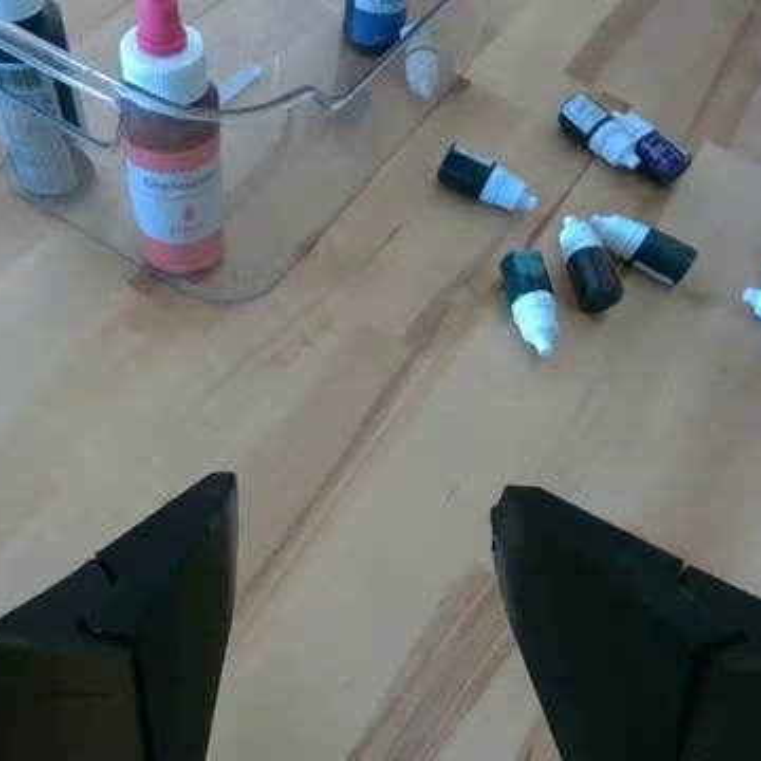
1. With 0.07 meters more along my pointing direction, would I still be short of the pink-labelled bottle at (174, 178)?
Yes
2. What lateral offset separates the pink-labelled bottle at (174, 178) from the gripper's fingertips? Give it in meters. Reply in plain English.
Centering the tool tip on the pink-labelled bottle at (174, 178) calls for a sideways translation of 0.059 meters left.
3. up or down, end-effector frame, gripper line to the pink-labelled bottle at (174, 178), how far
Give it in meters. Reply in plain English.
The up/down offset of the pink-labelled bottle at (174, 178) from the tool axis, in the gripper's own frame, is 0.042 meters up.
